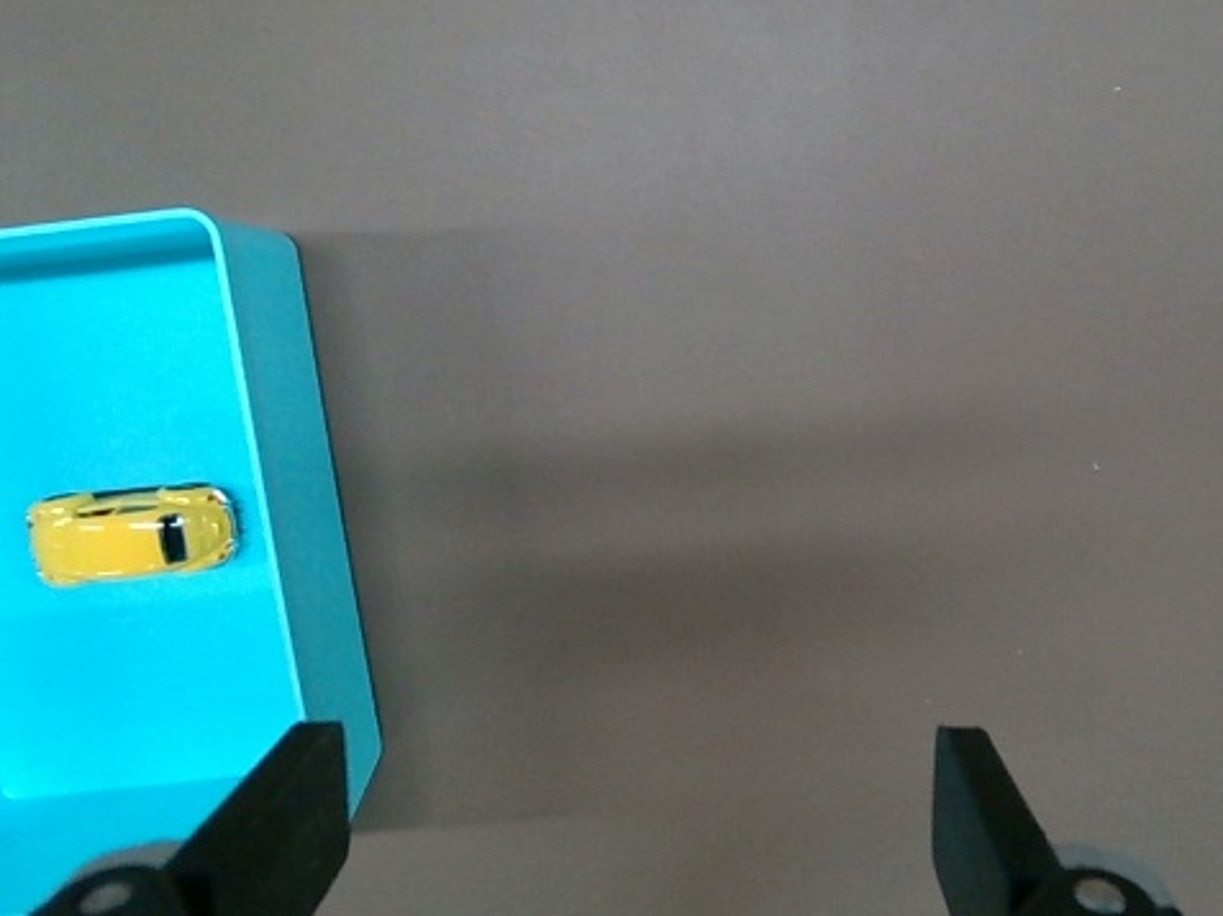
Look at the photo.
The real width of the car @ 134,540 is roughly 45 millimeters.
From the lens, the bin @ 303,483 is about 463 millimeters away.
